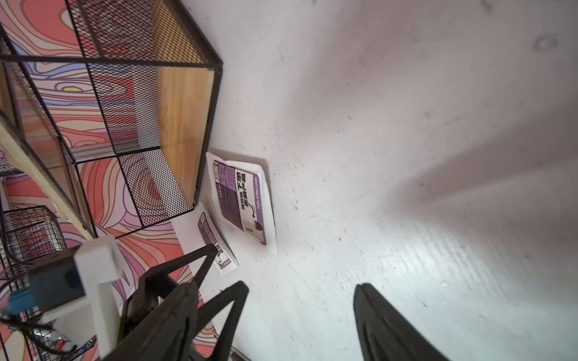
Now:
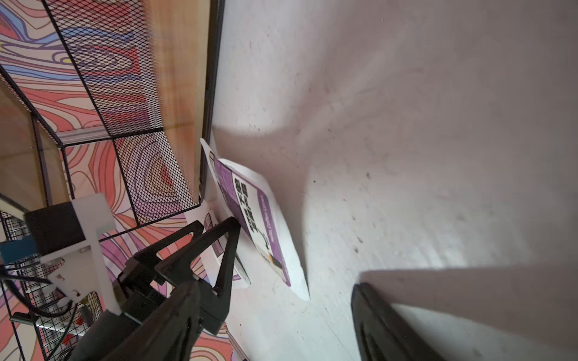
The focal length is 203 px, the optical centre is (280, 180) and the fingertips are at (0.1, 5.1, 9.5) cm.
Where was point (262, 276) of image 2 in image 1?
[248, 251]
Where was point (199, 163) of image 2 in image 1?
[197, 173]
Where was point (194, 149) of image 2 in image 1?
[194, 161]
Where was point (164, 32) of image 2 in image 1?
[176, 84]
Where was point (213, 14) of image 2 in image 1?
[215, 82]
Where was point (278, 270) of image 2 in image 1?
[258, 233]
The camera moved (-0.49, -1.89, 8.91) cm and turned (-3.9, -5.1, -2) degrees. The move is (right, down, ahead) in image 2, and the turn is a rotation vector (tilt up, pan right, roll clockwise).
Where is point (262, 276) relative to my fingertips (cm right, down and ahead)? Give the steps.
In image 1: (248, 251)
Lens distortion: small
Without the rotation = (248, 251) rotated by (3.9, 5.1, 2) degrees = (265, 234)
Parallax in y = 234 − 276 = -42 px
Pixels from centre = 234 − 180 = 54 px
Depth = (focal length × move down − pixels from centre × move ahead) ÷ parallax = (203 × (-1.89) − 54 × 8.91) ÷ (-42) = (-383.67 − 481.14) ÷ (-42) = -864.81 ÷ (-42) = 20.6 cm
Right of the camera ≈ -1.7 cm
Down from the camera ≈ 9.1 cm
Offset = (right, down, depth) − fingertips = (-1.7, 9.1, 20.6) − (0.1, 5.1, 9.5) = (-1.8, 4.0, 11.1) cm
Between the fingers? no
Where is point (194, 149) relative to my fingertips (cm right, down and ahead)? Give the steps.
In image 1: (194, 161)
Lens distortion: small
Without the rotation = (194, 161) rotated by (3.9, 5.1, 2) degrees = (215, 145)
Parallax in x = 215 − 194 = 21 px
Pixels from centre = 215 − 280 = -65 px
Depth = (focal length × move right − pixels from centre × move ahead) ÷ parallax = (203 × (-0.49) − (-65) × 8.91) ÷ 21 = (-99.47 − (-579.15)) ÷ 21 = 479.68 ÷ 21 = 22.8 cm
Right of the camera ≈ -9.7 cm
Down from the camera ≈ -3.3 cm
Offset = (right, down, depth) − fingertips = (-9.7, -3.3, 22.8) − (0.1, 5.1, 9.5) = (-9.8, -8.4, 13.3) cm
Between the fingers? no
